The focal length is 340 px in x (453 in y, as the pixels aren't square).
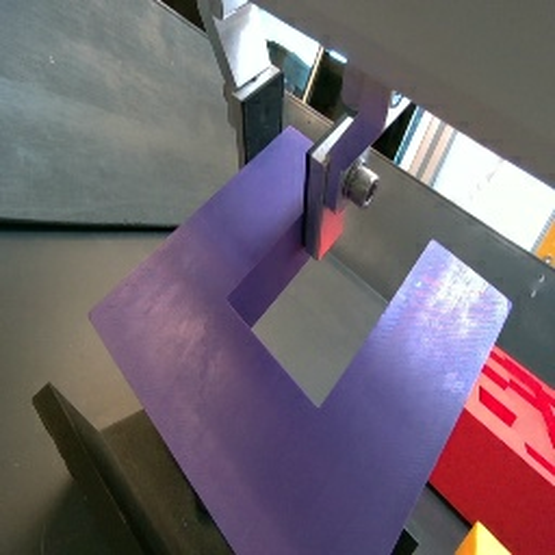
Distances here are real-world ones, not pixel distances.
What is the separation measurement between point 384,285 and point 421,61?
47.3 centimetres

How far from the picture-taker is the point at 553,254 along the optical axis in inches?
19.31

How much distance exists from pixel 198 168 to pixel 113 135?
4.13 inches

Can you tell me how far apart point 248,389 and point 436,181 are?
555 mm

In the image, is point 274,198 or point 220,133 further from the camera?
point 220,133

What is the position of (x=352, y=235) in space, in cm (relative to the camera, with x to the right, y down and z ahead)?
(13.4, -5.2, 56.3)

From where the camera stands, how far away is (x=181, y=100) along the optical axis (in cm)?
38.7

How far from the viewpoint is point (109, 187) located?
0.29 meters

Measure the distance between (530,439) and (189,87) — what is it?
16.95 inches

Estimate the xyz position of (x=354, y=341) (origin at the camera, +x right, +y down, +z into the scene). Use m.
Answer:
(0.091, 0.053, 0.369)

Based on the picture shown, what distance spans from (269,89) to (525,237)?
0.52 meters

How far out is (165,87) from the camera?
1.215ft

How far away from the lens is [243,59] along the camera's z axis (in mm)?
184

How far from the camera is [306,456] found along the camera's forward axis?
0.13 metres

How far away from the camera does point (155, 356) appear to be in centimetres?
15.1

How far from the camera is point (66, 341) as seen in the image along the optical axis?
0.18 m

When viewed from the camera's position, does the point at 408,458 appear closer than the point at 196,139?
Yes

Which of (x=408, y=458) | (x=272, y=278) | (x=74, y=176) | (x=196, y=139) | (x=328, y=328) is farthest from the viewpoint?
(x=196, y=139)

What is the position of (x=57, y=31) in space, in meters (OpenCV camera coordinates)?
(-0.177, -0.153, 0.277)

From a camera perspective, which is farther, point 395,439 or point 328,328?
point 328,328

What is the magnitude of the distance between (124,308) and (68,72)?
0.21m

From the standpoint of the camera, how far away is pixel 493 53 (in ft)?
0.26

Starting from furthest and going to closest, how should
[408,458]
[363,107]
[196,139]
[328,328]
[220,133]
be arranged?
[220,133], [196,139], [328,328], [363,107], [408,458]
